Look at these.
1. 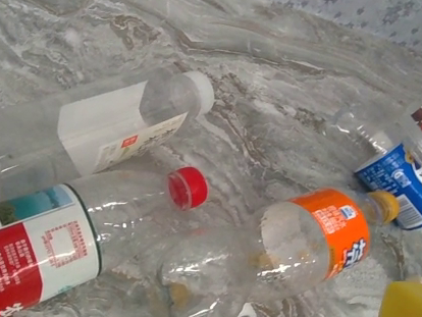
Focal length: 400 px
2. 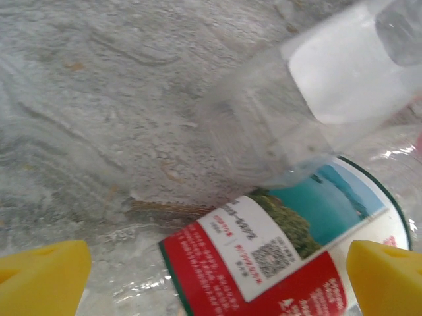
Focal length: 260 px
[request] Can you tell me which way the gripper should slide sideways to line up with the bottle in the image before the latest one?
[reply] Left.
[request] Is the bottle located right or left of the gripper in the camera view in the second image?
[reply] Right.
